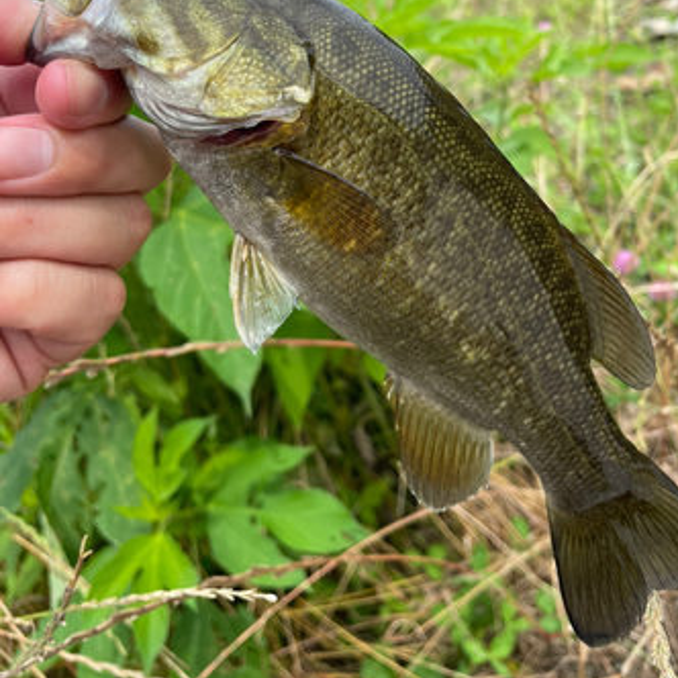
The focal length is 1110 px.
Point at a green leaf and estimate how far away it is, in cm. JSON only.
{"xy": [199, 286], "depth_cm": 38.4}
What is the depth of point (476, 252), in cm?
29.8
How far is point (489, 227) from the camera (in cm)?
29.7
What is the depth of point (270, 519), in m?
0.40
